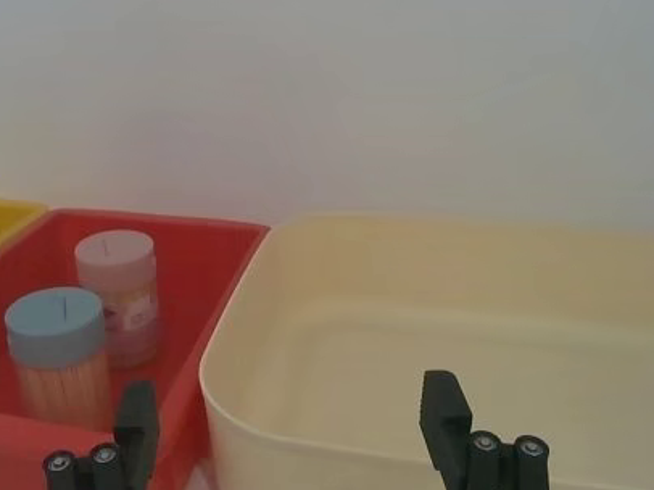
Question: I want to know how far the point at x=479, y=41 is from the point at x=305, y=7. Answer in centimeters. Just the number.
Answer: 12.6

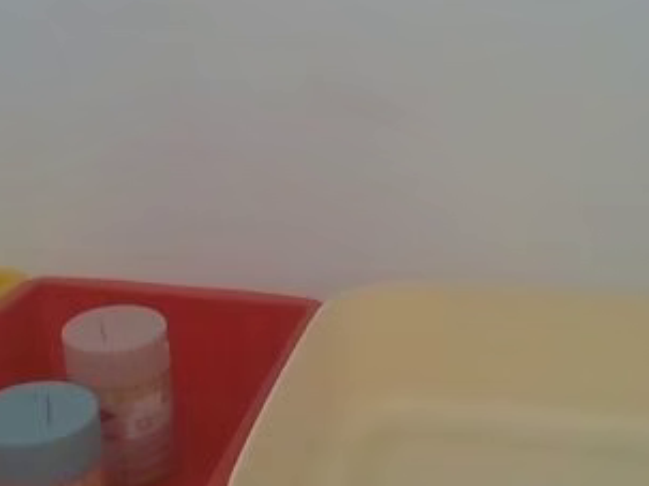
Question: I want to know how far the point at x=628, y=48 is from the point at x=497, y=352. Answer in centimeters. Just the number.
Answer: 17.3

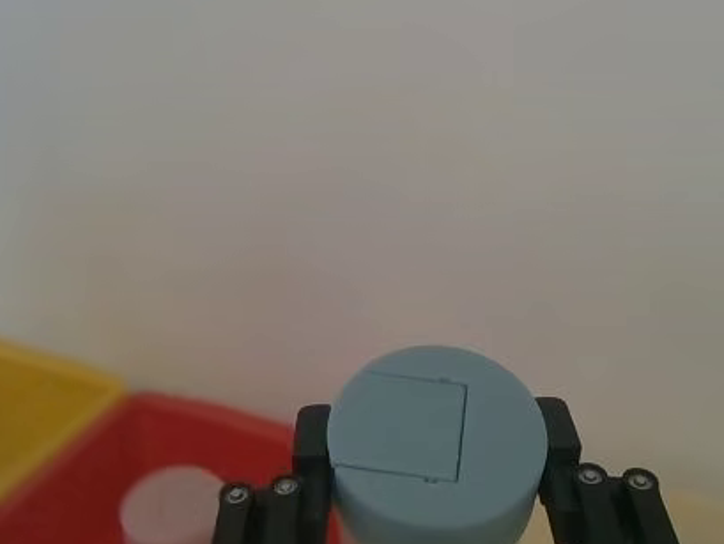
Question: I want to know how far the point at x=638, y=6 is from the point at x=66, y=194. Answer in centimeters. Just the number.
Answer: 38.8

